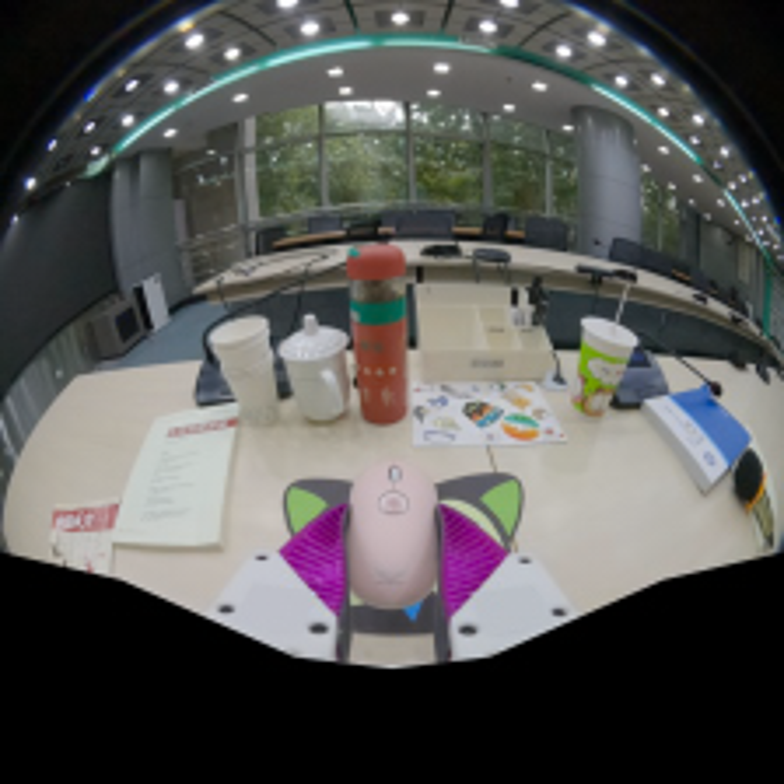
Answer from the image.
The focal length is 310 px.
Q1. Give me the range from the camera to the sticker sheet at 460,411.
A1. Approx. 41.8 cm

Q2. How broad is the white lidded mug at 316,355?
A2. Approx. 6.8 cm

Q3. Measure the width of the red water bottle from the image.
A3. Approx. 5.4 cm

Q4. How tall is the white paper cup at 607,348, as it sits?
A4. Approx. 13.1 cm

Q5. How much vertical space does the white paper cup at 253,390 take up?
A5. Approx. 8.9 cm

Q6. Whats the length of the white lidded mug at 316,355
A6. Approx. 13.1 cm

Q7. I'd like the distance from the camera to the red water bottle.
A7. Approx. 29.8 cm

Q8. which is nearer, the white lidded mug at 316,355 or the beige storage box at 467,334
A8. The white lidded mug

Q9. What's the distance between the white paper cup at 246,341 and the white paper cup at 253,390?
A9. Approx. 7.1 cm

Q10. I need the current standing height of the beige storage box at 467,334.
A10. Approx. 10.7 cm

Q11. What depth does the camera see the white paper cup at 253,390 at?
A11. Approx. 37.3 cm

